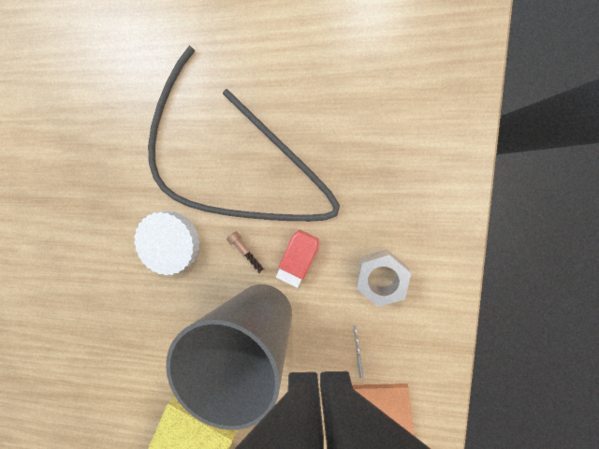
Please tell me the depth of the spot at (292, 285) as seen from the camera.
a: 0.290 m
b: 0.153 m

a

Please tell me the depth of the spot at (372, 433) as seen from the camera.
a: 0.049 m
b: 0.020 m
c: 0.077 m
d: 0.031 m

c

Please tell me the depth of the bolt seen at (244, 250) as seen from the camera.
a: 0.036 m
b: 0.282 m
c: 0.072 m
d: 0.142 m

b

